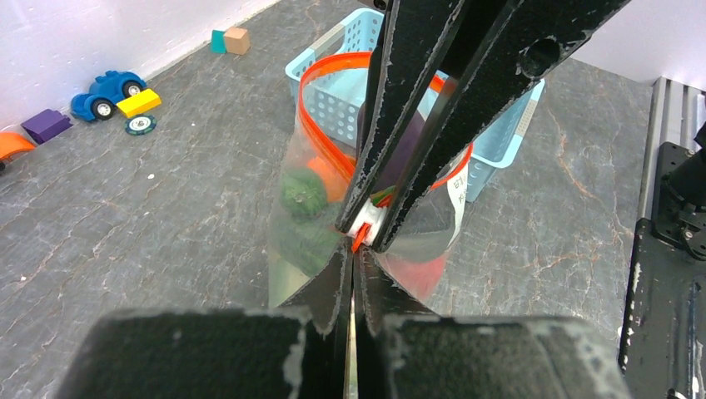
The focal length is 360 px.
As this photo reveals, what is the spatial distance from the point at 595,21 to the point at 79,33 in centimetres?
59.3

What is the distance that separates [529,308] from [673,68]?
602mm

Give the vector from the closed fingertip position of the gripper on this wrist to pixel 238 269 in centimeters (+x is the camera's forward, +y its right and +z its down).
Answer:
(23.0, -12.5, 5.5)

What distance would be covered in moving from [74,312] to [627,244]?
0.615 meters

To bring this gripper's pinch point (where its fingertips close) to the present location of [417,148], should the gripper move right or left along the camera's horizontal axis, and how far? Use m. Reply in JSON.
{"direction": "right", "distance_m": 0.020}

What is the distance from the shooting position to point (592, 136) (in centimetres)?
55.5

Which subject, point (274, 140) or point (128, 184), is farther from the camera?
point (274, 140)

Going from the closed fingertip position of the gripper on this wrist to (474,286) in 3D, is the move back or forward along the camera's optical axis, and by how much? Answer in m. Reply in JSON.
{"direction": "forward", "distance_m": 0.243}

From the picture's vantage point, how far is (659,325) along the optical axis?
15.09 inches

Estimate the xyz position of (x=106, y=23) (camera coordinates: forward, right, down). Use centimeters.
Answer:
(48.5, -34.4, -24.1)

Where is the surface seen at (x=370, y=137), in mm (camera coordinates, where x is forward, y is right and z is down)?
(109, 4, -19)

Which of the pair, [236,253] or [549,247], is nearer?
[236,253]

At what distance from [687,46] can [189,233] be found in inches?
33.61

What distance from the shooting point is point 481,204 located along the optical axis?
458 mm

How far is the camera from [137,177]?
43.6 cm

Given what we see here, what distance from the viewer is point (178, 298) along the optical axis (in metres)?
0.356

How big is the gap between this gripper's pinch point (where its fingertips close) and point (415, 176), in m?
0.050

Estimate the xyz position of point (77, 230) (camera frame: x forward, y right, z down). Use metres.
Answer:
(0.389, -0.307, 0.033)

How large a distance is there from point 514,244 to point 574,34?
383 mm

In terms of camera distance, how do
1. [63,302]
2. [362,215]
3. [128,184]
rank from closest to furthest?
[362,215] < [63,302] < [128,184]

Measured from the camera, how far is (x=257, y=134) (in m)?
0.495

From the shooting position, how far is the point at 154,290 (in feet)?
1.176

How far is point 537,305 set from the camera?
0.386m

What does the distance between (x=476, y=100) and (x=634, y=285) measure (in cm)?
44.2

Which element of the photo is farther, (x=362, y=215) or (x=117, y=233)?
(x=117, y=233)

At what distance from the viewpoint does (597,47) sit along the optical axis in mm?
681

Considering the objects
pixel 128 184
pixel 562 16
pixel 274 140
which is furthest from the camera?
pixel 274 140
